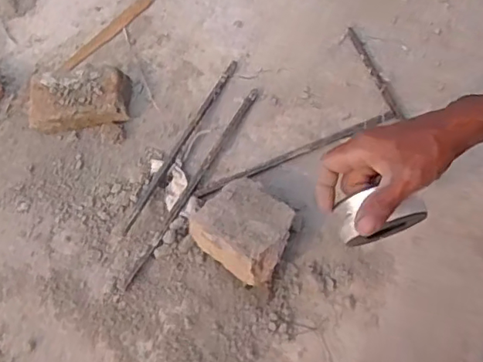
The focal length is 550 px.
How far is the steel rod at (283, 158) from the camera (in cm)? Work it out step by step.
Opposite edges: (196, 194), (393, 114)
True size ~ 29.5 cm
Apparent size = sqrt((393 - 196)**2 + (194 - 114)**2) = 213 px
Depth = focal length * true size / apparent size = 550 * 29.5 / 213 = 76.2 cm
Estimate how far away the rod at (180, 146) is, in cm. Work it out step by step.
Opposite edges: (235, 60), (121, 232)
True size ~ 29.8 cm
Apparent size = sqrt((235 - 121)**2 + (232 - 60)**2) = 206 px
Depth = focal length * true size / apparent size = 550 * 29.8 / 206 = 79.6 cm
